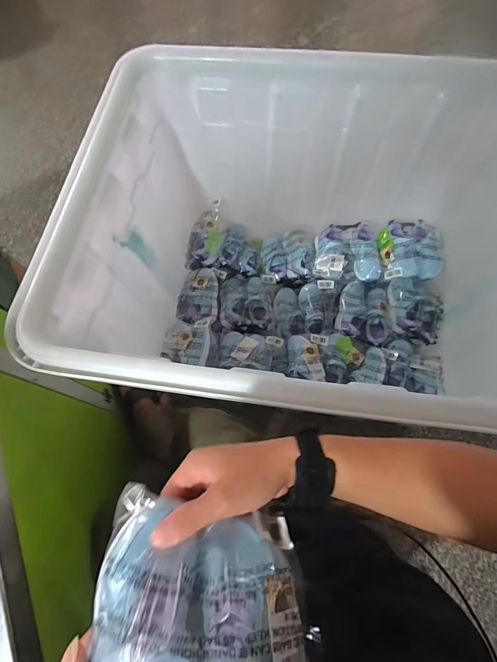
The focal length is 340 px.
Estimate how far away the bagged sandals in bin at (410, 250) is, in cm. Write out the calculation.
Opposite edges: (378, 249), (442, 249)
Real size ≈ 19.0 cm
Apparent size = 442 - 378 = 64 px
Depth = focal length * real size / apparent size = 340 * 19.0 / 64 = 100.9 cm
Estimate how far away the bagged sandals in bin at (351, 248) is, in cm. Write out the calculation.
Opposite edges: (313, 266), (381, 266)
Real size ≈ 20.9 cm
Apparent size = 381 - 313 = 68 px
Depth = focal length * real size / apparent size = 340 * 20.9 / 68 = 104.5 cm
